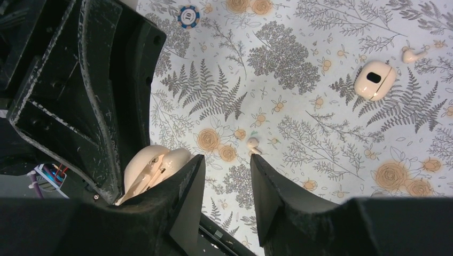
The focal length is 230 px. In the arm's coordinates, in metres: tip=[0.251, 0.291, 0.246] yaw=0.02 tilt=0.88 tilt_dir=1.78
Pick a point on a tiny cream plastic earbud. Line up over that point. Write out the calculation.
Tiny cream plastic earbud: pixel (411, 57)
Where the gripper would land: (260, 139)
Offset right in the picture ≈ 0.214 m
Offset up in the picture ≈ 0.121 m
Picture right, in the arm's axes = (cos(yaw), sin(yaw)) = (cos(0.02), sin(0.02)) = (1.000, 0.020)
Picture up, in the arm's axes = (-sin(yaw), cos(yaw)) = (-0.020, 1.000)
Move = offset right · picture right + offset up · picture up = 0.214 · (1.000, 0.020) + 0.121 · (-0.020, 1.000) = (0.212, 0.125) m
Target = tip + move = (0.251, 0.291) + (0.212, 0.125) = (0.463, 0.416) m
Length of the move = √(0.212² + 0.125²) = 0.246 m
Already lined up (within 0.02 m)? 0.246 ≥ 0.02, so no
